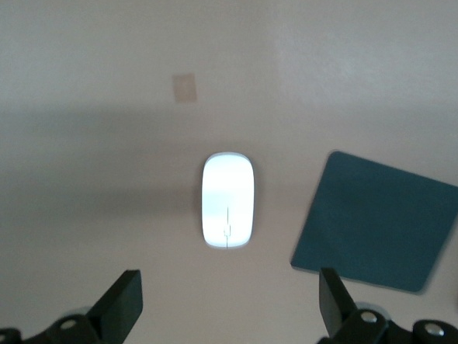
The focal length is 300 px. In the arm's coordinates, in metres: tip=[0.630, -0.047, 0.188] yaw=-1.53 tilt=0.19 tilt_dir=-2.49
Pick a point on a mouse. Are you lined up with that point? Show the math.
Mouse: at (227, 211)
Where the gripper would land: (223, 179)
Offset right in the image: about 0.002 m
Offset up in the image: about -0.038 m
Image right, in the arm's axes = (cos(yaw), sin(yaw)) = (cos(-1.53), sin(-1.53)) = (0.041, -0.999)
Image up, in the arm's axes = (-sin(yaw), cos(yaw)) = (0.999, 0.041)
Move = offset right * image right + offset up * image up = 0.002 * (0.041, -0.999) + (-0.038) * (0.999, 0.041) = (-0.038, -0.004) m
Goal = tip + move = (0.630, -0.047) + (-0.038, -0.004) = (0.592, -0.051) m
Length of the move = sqrt((-0.038)^2 + (-0.004)^2) = 0.038 m
Lined up (within 0.02 m)? 0.038 >= 0.02, so no
